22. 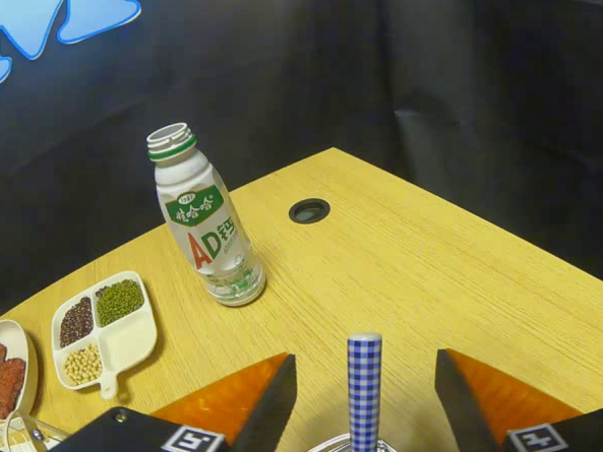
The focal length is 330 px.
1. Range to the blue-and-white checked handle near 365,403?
4.2 in
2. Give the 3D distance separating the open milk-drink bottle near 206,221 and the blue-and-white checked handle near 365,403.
7.6 in
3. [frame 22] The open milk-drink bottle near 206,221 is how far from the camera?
9.9 in
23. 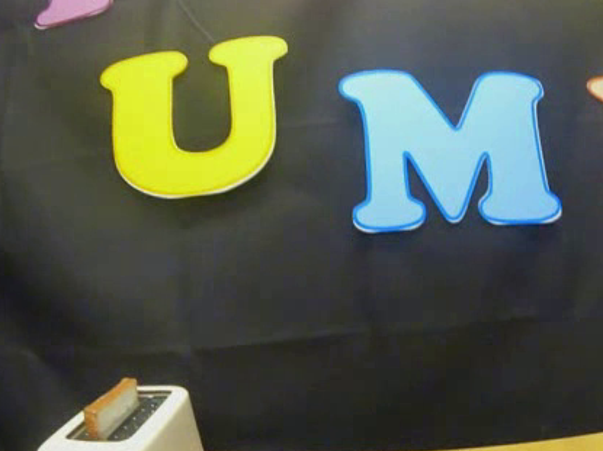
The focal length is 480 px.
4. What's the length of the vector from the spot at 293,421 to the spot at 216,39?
30.7 in
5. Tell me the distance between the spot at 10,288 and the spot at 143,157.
14.7 in
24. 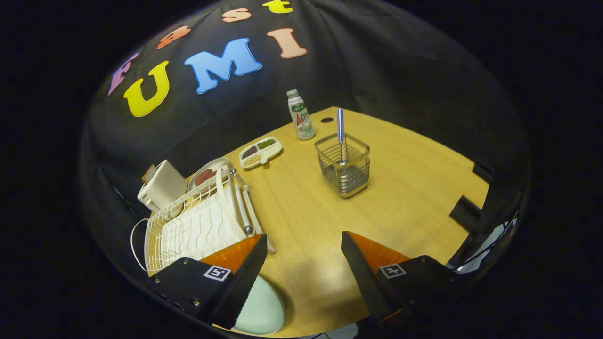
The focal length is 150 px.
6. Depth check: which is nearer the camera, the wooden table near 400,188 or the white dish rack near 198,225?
the wooden table
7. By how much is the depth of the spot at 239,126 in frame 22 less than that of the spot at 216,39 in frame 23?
7.1 in
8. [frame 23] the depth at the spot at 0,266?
30.5 in
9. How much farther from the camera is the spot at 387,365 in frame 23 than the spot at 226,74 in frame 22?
6.1 in
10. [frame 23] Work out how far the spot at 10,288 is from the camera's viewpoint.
30.3 in
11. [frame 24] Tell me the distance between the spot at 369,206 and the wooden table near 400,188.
3.0 in
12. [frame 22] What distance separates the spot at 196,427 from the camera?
3.3 in
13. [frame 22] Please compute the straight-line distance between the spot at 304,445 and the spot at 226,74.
25.4 in
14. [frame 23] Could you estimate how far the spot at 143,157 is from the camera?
30.8 in
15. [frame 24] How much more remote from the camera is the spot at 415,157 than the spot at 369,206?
1.8 in
